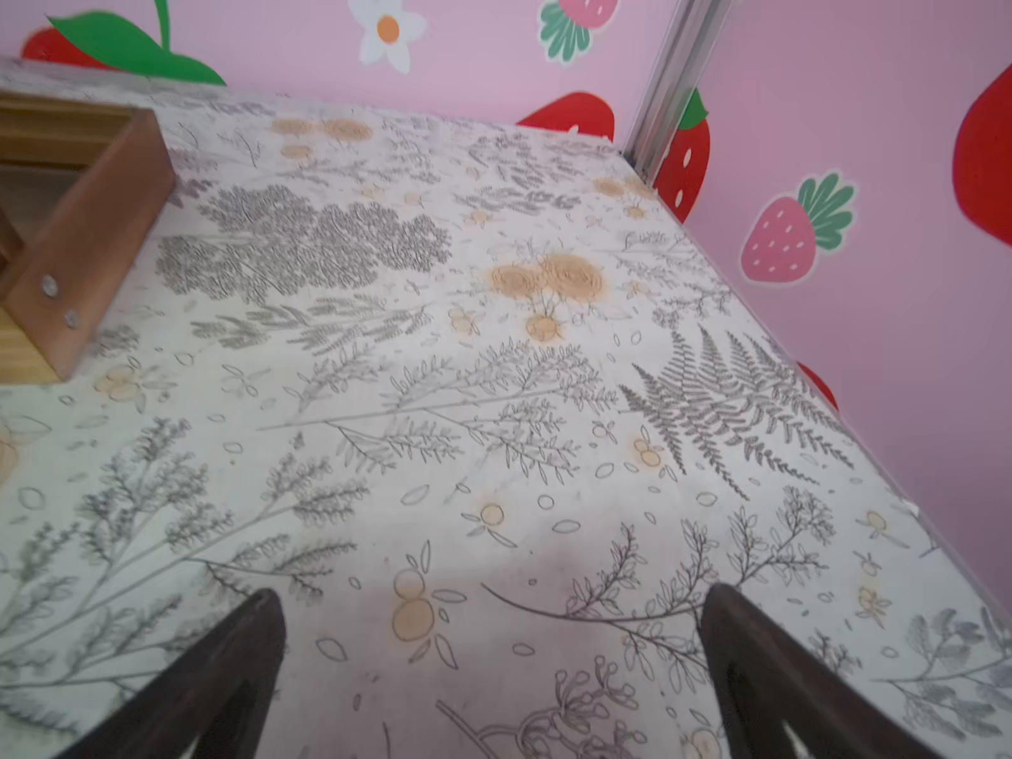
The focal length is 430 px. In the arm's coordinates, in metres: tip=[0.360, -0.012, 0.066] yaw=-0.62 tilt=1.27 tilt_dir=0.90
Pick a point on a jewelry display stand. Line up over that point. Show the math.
Jewelry display stand: pixel (88, 217)
Spot straight below the gripper: (466, 673)
Error right in the picture ~ -0.172 m
Error up in the picture ~ 0.134 m
Picture right, in the arm's axes = (cos(yaw), sin(yaw)) = (cos(-0.62), sin(-0.62)) = (0.814, -0.581)
Picture up, in the arm's axes = (-sin(yaw), cos(yaw)) = (0.581, 0.814)
Move = error right * picture right + error up * picture up = -0.172 * (0.814, -0.581) + 0.134 * (0.581, 0.814) = (-0.062, 0.209) m
Goal = tip + move = (0.360, -0.012) + (-0.062, 0.209) = (0.298, 0.197) m
Distance to move = sqrt((-0.062)**2 + 0.209**2) = 0.218 m
Lined up before moving (within 0.02 m)? 0.218 >= 0.02, so no
